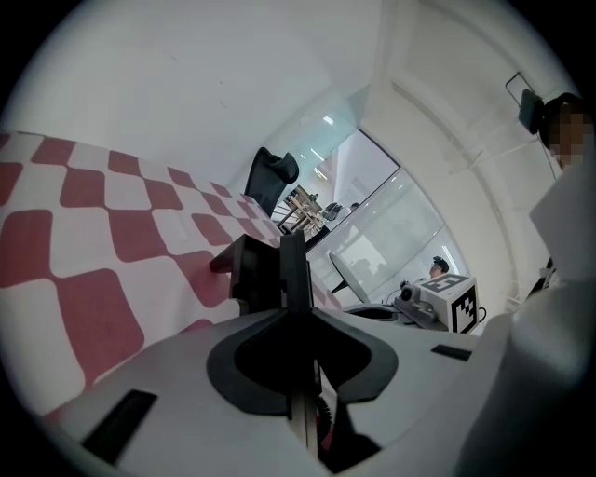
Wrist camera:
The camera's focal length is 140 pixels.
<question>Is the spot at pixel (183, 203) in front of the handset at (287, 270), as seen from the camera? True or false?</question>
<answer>False.</answer>
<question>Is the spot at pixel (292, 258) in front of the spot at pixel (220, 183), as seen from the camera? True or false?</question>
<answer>True.</answer>
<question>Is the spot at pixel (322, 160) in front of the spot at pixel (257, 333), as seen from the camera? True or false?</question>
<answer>False.</answer>
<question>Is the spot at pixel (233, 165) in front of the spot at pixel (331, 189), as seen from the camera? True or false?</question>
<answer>True.</answer>
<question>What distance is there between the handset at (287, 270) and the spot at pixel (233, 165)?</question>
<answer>Roughly 122.2 cm.</answer>
